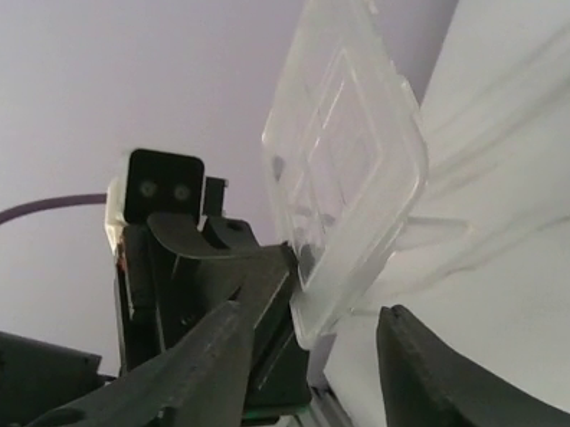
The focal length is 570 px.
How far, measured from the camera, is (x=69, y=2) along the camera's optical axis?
1.998 ft

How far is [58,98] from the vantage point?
0.627 meters

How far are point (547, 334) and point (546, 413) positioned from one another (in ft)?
1.095

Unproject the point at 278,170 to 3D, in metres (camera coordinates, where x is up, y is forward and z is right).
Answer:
(0.015, 0.202, -0.002)

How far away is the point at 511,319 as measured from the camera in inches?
16.20

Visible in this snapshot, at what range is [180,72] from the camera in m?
0.652

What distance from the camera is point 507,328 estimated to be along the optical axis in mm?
414

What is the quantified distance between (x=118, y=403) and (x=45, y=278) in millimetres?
633

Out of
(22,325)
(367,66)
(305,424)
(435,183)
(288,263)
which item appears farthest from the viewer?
(305,424)

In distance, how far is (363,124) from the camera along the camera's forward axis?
0.146 meters

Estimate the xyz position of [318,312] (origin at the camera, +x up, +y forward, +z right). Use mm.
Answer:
(-29, 162, 10)

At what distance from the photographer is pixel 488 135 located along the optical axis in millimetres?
541

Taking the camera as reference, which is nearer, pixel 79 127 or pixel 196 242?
pixel 196 242

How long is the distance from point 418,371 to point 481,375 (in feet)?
0.034

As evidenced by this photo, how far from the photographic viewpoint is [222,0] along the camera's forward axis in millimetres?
644

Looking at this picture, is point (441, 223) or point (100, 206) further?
point (100, 206)

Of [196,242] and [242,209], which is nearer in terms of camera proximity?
[196,242]

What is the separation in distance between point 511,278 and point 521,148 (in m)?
0.120

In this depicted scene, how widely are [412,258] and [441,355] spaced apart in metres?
0.523

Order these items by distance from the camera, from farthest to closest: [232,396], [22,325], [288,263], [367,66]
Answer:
[22,325], [288,263], [367,66], [232,396]

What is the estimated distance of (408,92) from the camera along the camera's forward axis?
0.431 ft

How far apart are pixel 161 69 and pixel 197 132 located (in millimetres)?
79

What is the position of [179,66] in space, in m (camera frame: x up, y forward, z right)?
(0.163, 0.650, -0.117)
